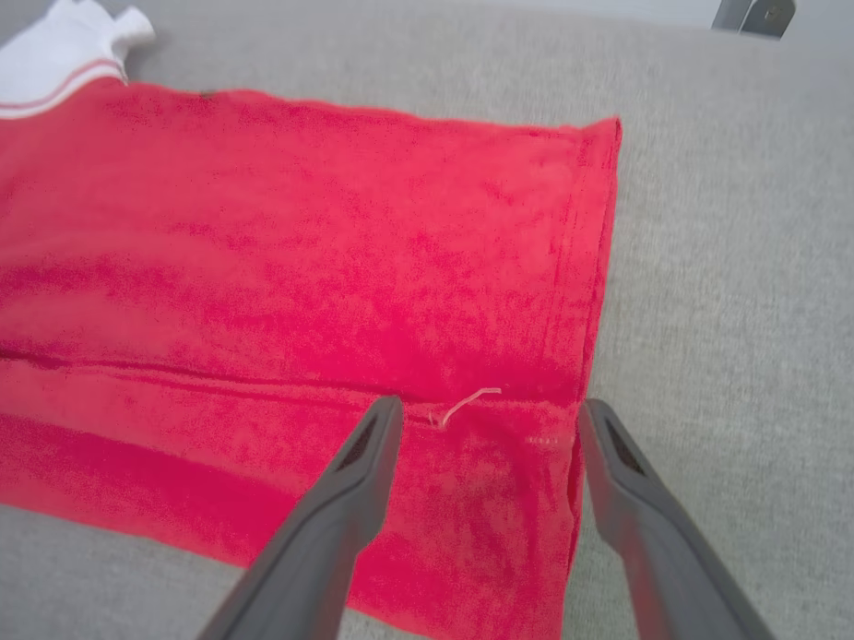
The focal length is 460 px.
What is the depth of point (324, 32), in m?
0.287
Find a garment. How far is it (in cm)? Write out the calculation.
Location: (264, 231)
Opposite edges: (191, 551), (294, 101)
Size in the image = sqrt((294 - 191)^2 + (551 - 101)^2) = 462 px
True size ≈ 22.6 cm
Distance from the camera = focal length * true size / size in the image = 460 * 22.6 / 462 = 22.5 cm
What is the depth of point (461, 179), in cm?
23.1
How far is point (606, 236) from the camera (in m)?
0.217
